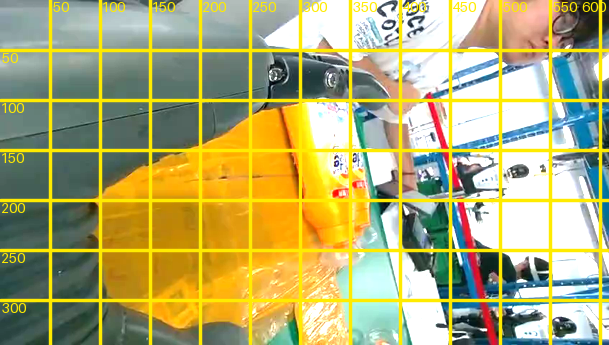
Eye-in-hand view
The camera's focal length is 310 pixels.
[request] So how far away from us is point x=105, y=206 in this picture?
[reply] 21.4 centimetres.
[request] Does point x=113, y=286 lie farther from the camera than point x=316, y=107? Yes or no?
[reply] No.
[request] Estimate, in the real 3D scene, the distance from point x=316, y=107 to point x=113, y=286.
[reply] 32.0 centimetres.
